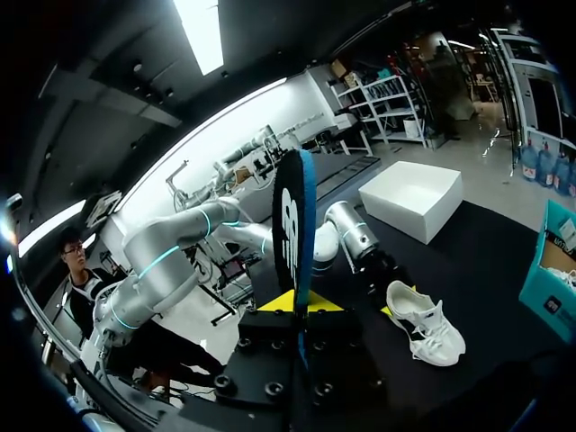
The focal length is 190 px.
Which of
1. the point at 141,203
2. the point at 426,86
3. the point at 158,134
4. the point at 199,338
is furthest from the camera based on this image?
the point at 141,203

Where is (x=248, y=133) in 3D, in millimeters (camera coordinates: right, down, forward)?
(-1233, -2055, 3972)

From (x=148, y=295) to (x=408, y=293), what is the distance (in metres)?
0.576

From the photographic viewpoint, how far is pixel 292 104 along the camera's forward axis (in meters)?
4.042

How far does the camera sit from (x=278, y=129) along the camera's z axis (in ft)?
13.543

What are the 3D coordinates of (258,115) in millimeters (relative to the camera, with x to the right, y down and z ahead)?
(-1017, -2514, 3915)

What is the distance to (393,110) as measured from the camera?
3.206 meters

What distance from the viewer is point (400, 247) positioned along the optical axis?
628mm

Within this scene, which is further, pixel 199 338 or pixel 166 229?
pixel 199 338

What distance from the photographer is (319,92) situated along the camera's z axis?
159.44 inches

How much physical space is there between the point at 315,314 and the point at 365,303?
53.2 centimetres

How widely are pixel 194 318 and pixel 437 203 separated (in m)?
2.997

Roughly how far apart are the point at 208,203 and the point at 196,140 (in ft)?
13.842

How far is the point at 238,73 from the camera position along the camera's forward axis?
3.358 meters

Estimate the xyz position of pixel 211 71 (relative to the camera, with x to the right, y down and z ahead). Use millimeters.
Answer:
(-1091, -1807, 1543)

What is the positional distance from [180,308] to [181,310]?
0.268 feet

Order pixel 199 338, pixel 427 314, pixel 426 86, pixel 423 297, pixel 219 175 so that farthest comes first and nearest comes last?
pixel 426 86 > pixel 199 338 > pixel 219 175 > pixel 423 297 > pixel 427 314

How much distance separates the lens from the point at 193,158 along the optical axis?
374.7 centimetres

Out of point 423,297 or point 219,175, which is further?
point 219,175

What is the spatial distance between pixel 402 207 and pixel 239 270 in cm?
171.3

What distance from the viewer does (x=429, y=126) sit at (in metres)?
2.413

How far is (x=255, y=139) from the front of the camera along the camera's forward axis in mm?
1458
